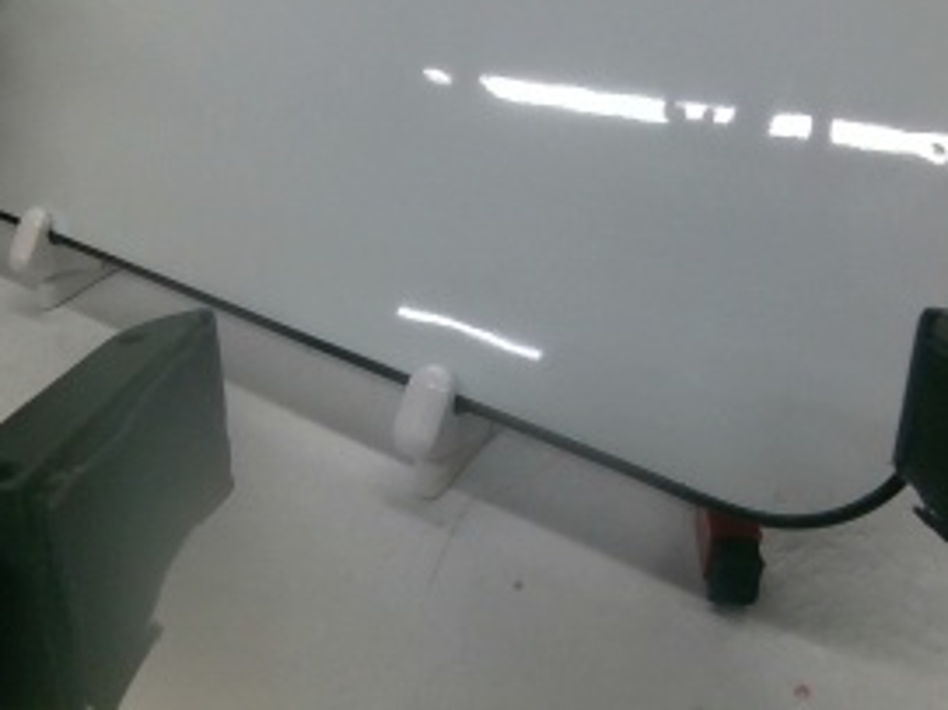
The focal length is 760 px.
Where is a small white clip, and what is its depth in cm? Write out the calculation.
Position in the image: (57, 271)
Edges: (16, 236), (78, 288)
Span in the image = sqrt((78 - 16)^2 + (288 - 236)^2) = 81 px
Real span: about 2.7 cm
Depth = focal length * real span / span in the image = 760 * 2.7 / 81 = 25.3 cm
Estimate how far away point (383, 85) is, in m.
0.207
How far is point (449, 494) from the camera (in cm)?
19.7
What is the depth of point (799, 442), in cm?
15.4
